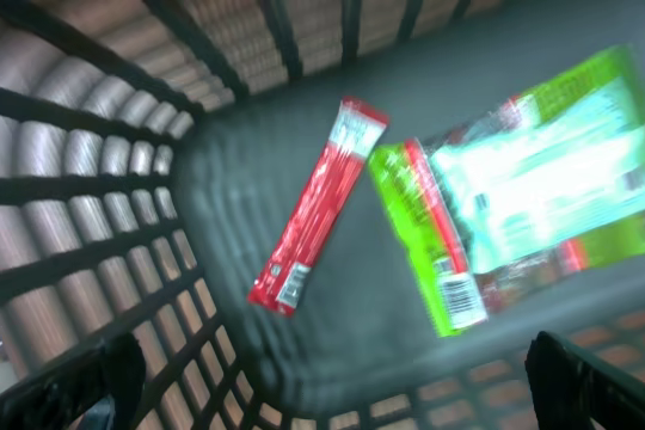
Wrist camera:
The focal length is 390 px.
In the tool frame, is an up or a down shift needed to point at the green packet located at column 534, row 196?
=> down
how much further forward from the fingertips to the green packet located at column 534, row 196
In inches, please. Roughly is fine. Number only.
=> 6
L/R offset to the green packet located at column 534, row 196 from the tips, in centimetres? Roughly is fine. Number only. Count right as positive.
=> 12
